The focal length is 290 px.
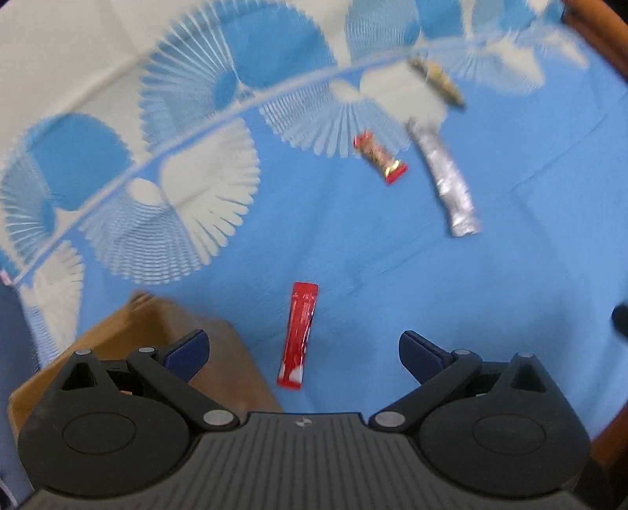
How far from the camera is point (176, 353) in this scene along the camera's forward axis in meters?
0.103

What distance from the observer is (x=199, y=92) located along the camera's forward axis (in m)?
0.292

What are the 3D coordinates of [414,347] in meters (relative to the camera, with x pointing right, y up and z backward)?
(0.047, -0.037, -0.117)

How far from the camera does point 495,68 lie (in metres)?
0.325

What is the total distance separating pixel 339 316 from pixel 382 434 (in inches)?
8.08

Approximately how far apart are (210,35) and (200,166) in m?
0.169

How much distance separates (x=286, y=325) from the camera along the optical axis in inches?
10.43

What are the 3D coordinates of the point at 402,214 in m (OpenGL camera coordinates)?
(0.097, 0.048, -0.280)

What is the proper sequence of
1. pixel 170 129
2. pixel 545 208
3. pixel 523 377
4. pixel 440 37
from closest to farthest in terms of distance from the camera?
pixel 523 377, pixel 545 208, pixel 170 129, pixel 440 37

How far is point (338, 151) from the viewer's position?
31.8 cm

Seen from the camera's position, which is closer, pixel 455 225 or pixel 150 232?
pixel 455 225

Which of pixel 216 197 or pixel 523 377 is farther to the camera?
pixel 216 197

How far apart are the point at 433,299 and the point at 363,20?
0.374 metres

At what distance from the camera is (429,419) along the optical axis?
0.056m

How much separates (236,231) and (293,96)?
0.618 feet

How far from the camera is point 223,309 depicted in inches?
11.14

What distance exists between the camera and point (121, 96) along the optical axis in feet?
0.838

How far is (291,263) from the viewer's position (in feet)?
0.935

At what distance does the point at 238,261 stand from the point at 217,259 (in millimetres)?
25

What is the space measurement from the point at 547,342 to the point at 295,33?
45.1 cm

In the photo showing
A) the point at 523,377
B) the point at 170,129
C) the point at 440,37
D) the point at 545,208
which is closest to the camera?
the point at 523,377

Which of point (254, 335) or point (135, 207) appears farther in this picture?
point (135, 207)

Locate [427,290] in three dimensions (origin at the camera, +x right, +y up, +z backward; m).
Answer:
(0.111, -0.026, -0.250)
